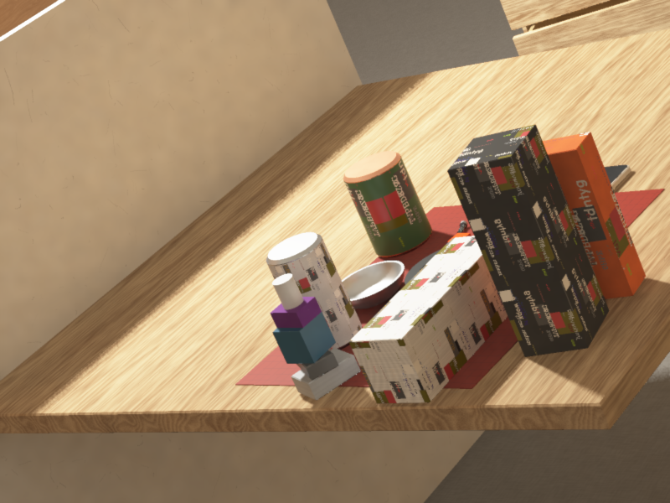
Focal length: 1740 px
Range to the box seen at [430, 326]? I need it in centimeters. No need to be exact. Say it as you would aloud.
One hundred seventy-one centimetres.

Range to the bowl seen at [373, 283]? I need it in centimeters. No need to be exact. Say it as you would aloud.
Two hundred two centimetres.

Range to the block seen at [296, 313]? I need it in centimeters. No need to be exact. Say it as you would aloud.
One hundred seventy-eight centimetres.

